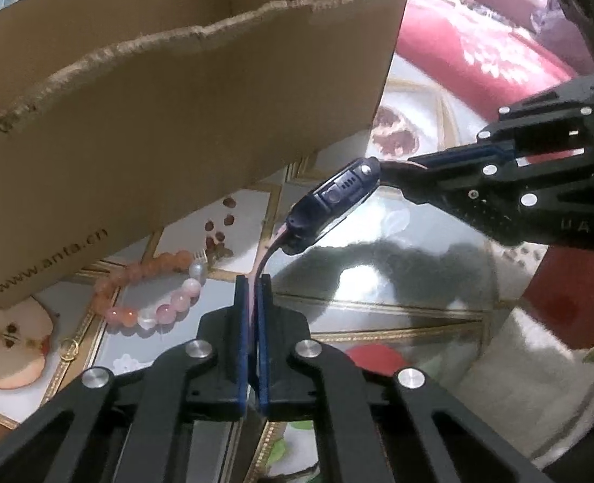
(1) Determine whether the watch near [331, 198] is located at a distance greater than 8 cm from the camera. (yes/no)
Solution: yes
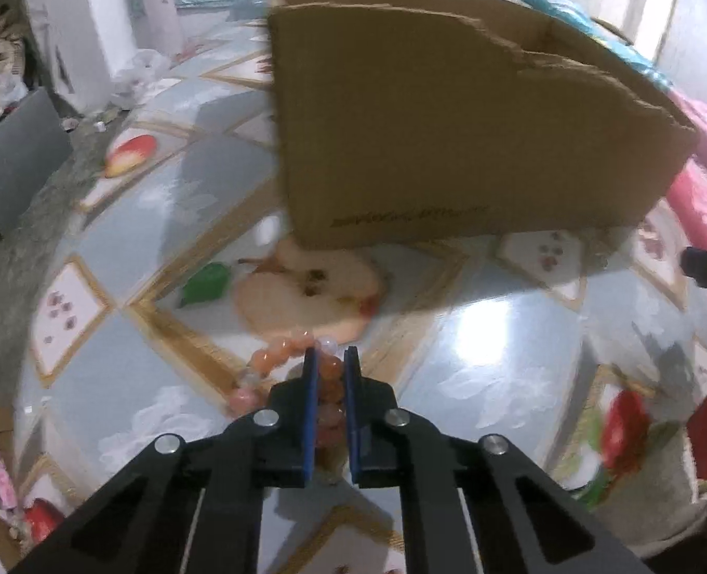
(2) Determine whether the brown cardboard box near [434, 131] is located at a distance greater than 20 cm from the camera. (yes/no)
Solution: no
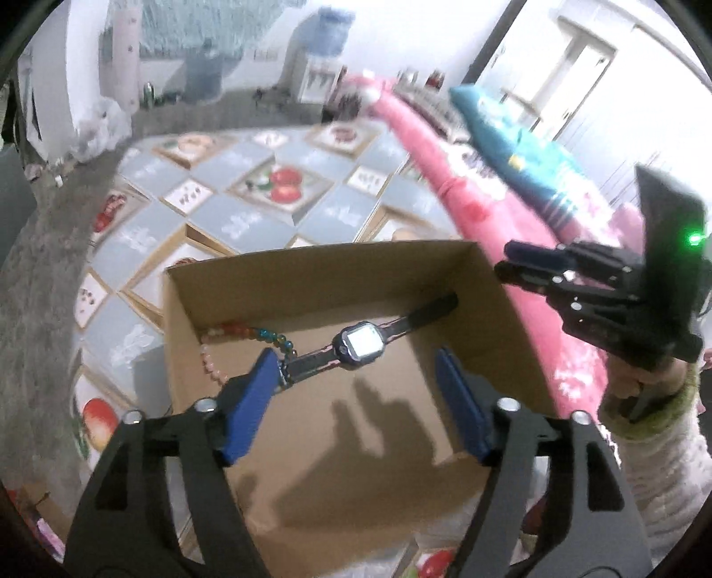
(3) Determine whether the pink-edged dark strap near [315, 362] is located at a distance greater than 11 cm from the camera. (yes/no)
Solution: yes
